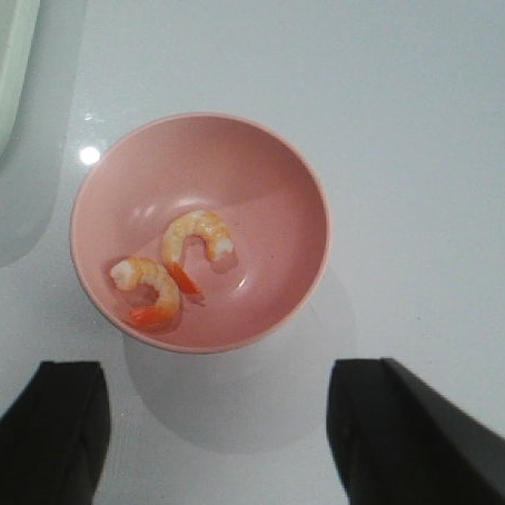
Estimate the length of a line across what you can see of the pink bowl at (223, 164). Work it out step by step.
Real span ≈ 13.5 cm
Opposite edges: (113, 145), (288, 320)
Span in the image = √((288 - 113)² + (320 - 145)²) = 247 px
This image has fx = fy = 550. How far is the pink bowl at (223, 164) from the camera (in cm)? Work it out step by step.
Distance = focal length · real span / span in the image = 550 · 13.5 / 247 = 30.1 cm
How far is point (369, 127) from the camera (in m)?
0.375
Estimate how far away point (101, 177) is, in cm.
30.3
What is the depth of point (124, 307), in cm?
29.4
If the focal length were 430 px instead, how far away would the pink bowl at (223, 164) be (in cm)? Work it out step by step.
Distance = focal length · real span / span in the image = 430 · 13.5 / 247 = 23.5 cm
